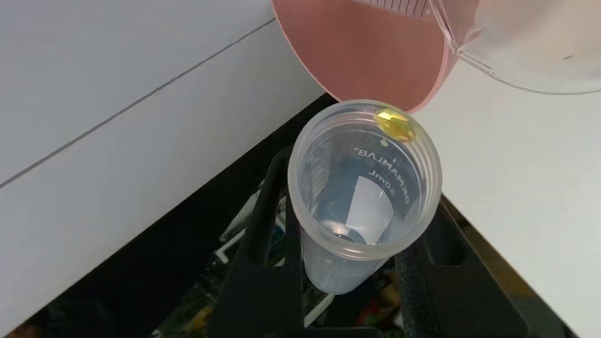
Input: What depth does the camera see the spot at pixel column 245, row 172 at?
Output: Maybe 91.5 cm.
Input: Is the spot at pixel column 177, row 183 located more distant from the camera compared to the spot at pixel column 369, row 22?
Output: yes
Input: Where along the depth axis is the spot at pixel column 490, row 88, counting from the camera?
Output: Its depth is about 25.9 cm.
